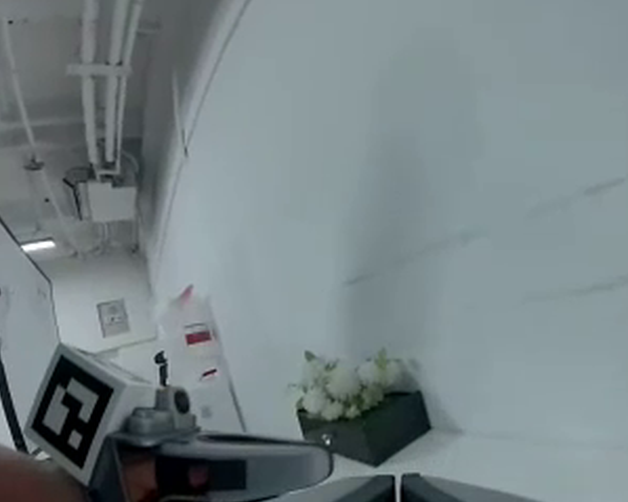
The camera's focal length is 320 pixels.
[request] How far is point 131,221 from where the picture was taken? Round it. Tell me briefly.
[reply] Approximately 188 inches.
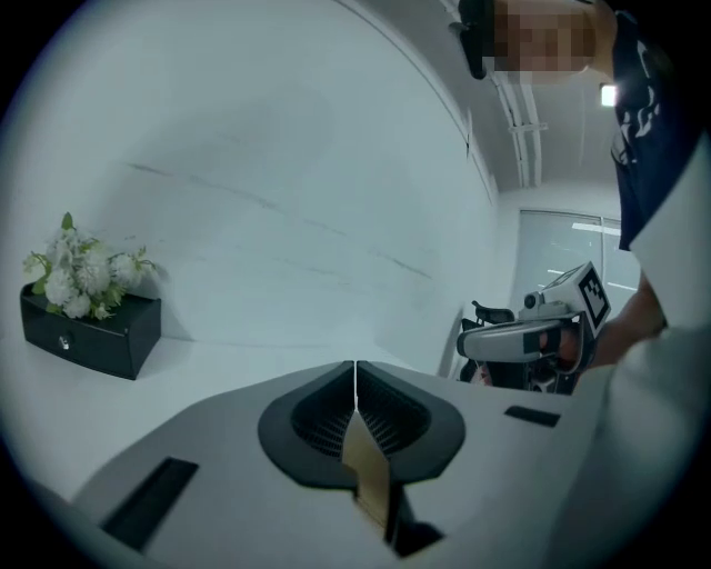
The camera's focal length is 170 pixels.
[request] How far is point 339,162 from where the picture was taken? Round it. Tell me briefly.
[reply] Approximately 15 inches.
